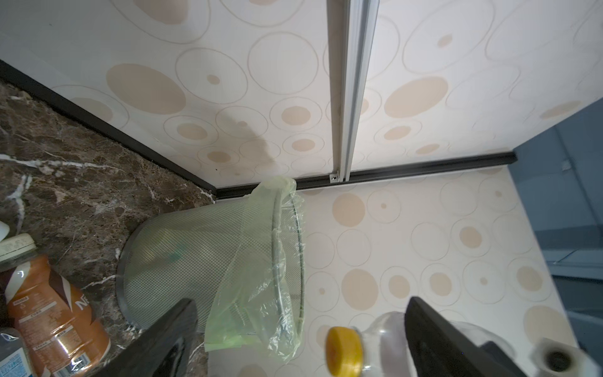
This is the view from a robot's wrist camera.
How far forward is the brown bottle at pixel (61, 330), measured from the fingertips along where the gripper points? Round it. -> 3 in
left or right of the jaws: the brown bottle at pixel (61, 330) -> Left
